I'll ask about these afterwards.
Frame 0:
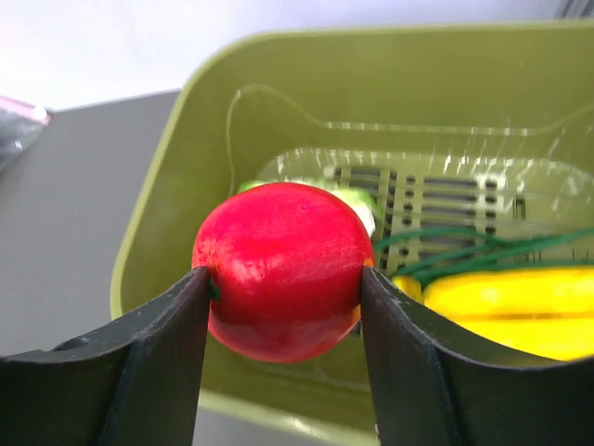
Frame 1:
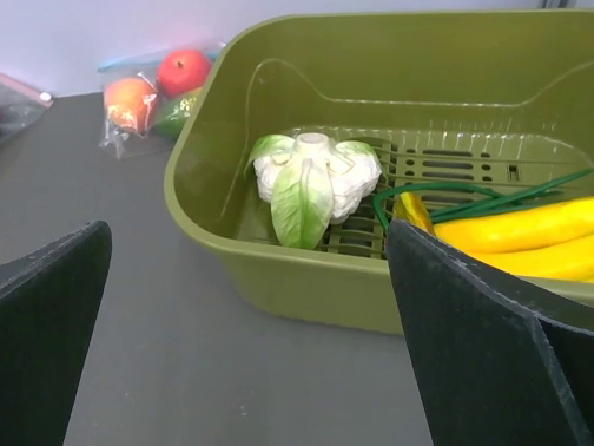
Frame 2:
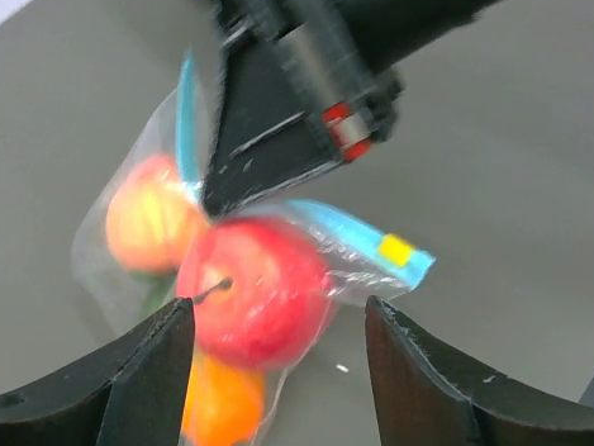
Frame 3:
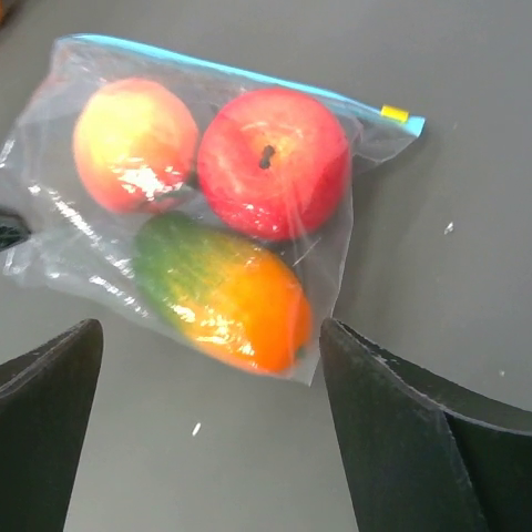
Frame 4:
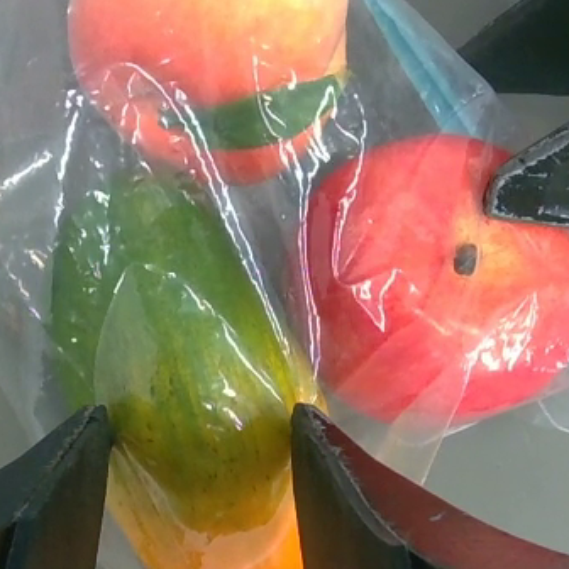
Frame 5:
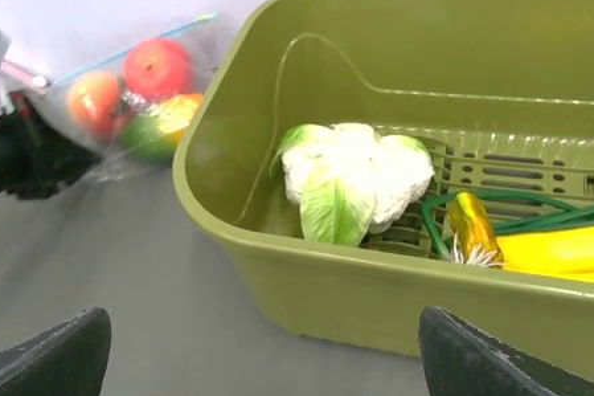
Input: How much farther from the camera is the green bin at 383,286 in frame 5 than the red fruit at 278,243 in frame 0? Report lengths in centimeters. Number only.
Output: 15.5
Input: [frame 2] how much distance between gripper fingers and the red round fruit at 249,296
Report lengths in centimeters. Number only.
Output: 7.1
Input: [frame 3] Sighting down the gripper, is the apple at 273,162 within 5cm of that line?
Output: yep
